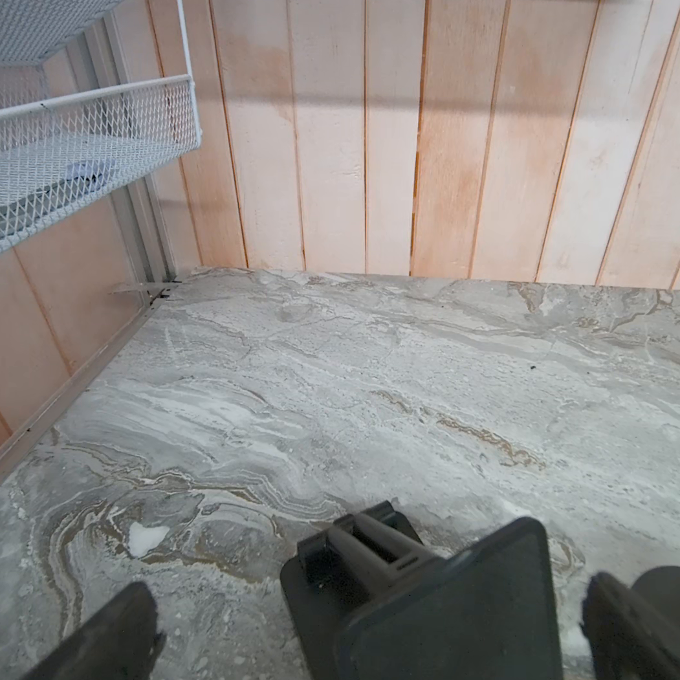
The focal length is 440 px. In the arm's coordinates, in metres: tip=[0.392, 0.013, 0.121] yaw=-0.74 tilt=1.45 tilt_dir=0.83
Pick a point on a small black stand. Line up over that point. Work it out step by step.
Small black stand: at (431, 623)
Where the gripper would land: (370, 628)
Gap right in the image ~ 0.016 m
Gap up in the image ~ 0.005 m
Image right, in the arm's axes = (cos(yaw), sin(yaw)) = (cos(-0.74), sin(-0.74)) = (0.738, -0.674)
Image up, in the arm's axes = (-sin(yaw), cos(yaw)) = (0.674, 0.738)
Move = gap right * image right + gap up * image up = 0.016 * (0.738, -0.674) + 0.005 * (0.674, 0.738) = (0.015, -0.007) m
New position = tip + move = (0.392, 0.013) + (0.015, -0.007) = (0.407, 0.006) m
Distance to move = sqrt(0.015**2 + (-0.007)**2) = 0.017 m
Lined up before the move (within 0.02 m)? 0.017 < 0.02, so yes
